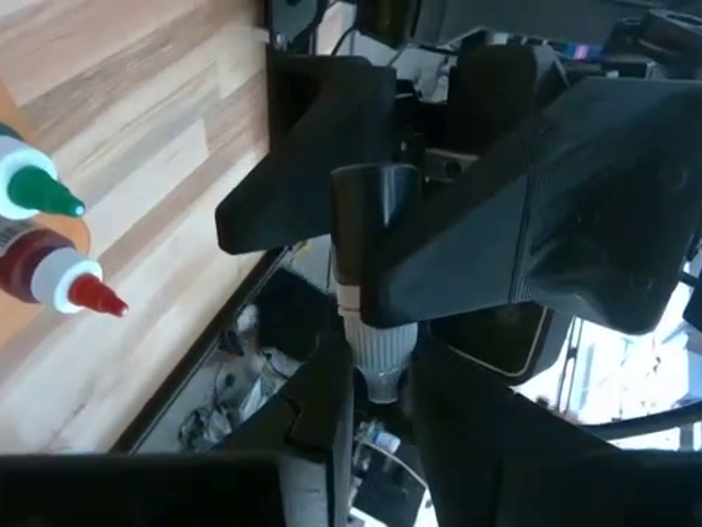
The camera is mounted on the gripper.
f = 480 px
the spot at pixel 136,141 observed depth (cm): 34.6
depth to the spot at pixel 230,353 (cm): 63.4
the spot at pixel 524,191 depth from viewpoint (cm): 9.2
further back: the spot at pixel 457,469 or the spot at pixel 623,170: spot at pixel 623,170
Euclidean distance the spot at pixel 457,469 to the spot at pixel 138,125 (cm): 34.4
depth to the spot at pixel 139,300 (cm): 42.9
